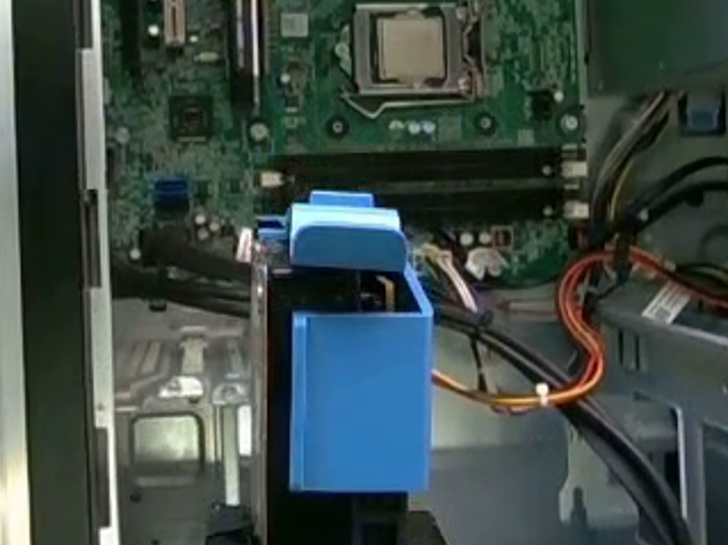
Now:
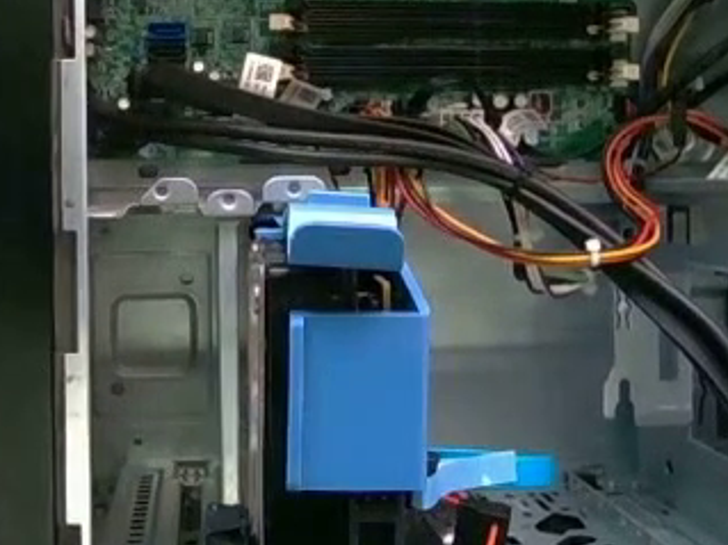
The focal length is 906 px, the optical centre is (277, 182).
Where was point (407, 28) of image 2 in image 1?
[383, 175]
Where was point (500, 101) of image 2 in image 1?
[466, 238]
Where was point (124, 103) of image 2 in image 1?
[135, 253]
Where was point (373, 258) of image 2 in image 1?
on the gripper
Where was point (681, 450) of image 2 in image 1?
out of view
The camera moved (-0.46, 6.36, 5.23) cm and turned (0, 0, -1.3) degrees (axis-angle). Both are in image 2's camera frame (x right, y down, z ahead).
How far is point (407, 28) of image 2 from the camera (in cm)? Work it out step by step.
Match in image 1: (383, 175)
Lens distortion: small
Corrected for the turn = (383, 175) rotated by (0, 0, 1.3) degrees = (383, 177)
Parallax in y = 177 - 28 = 149 px
Pixels from centre = 177 - 182 = -5 px
Depth = (focal length * move down - pixels from centre * move ahead) / parallax = (906 * 6.36 - (-5) * 5.23) / 149 = (5762.16 - (-26.15)) / 149 = 5788.31 / 149 = 38.8 cm
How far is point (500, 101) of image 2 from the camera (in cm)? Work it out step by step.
Match in image 1: (466, 238)
Lens distortion: small
Corrected for the turn = (466, 238) rotated by (0, 0, 1.3) degrees = (465, 242)
Parallax in y = 242 - 101 = 141 px
Pixels from centre = 242 - 182 = 60 px
Depth = (focal length * move down - pixels from centre * move ahead) / parallax = (906 * 6.36 - 60 * 5.23) / 141 = (5762.16 - 313.8) / 141 = 5448.36 / 141 = 38.6 cm
